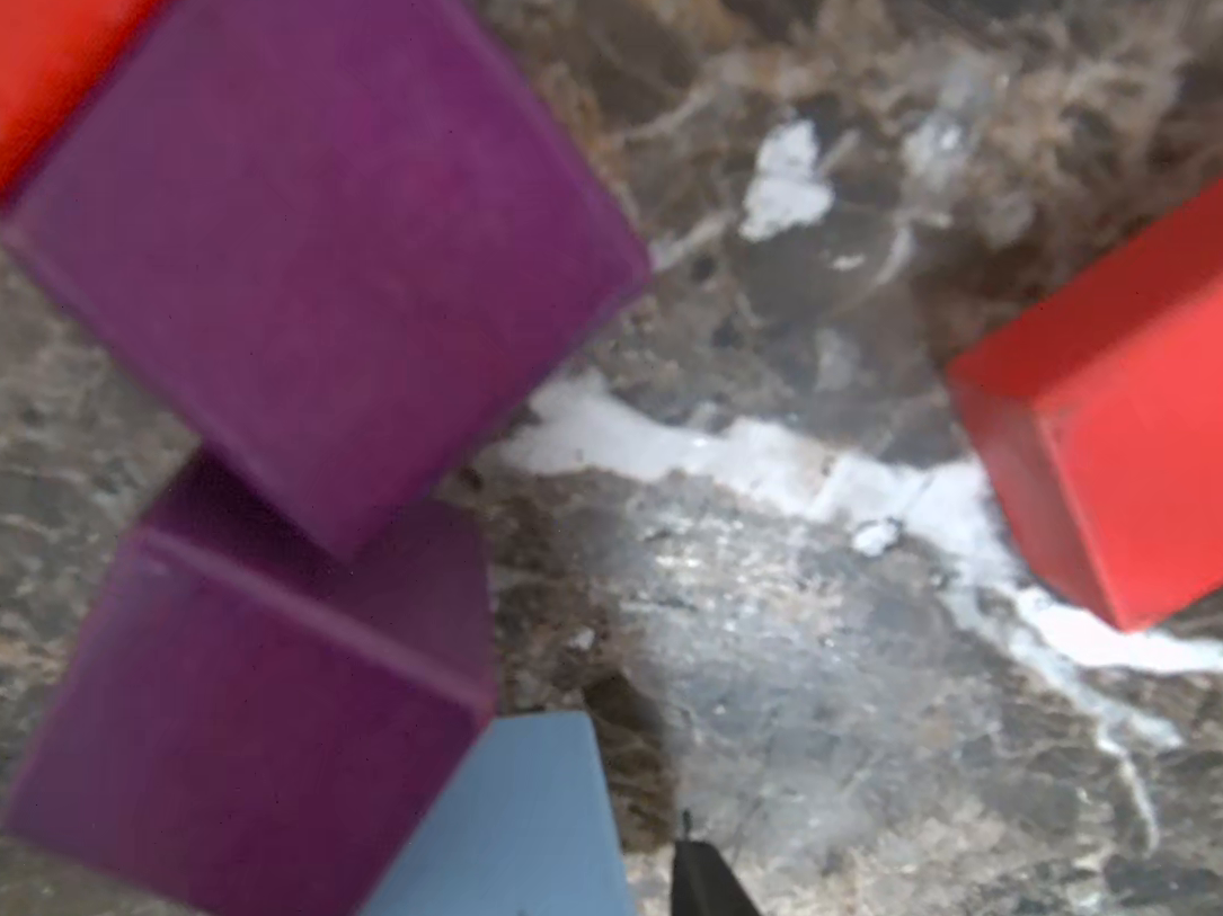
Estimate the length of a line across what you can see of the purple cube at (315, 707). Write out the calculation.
Real size ~ 2.8 cm
Edge pixels: (93, 608), (456, 771)
Size in pixels = sqrt((456 - 93)**2 + (771 - 608)**2) = 398 px
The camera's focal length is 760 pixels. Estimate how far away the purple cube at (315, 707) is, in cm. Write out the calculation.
Distance from the camera = focal length * real size / size in pixels = 760 * 2.8 / 398 = 5.3 cm
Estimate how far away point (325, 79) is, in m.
0.04
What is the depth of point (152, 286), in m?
0.04
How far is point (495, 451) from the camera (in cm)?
8.1
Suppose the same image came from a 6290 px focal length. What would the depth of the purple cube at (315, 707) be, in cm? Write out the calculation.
Distance from the camera = focal length * real size / size in pixels = 6290 * 2.8 / 398 = 44.3 cm
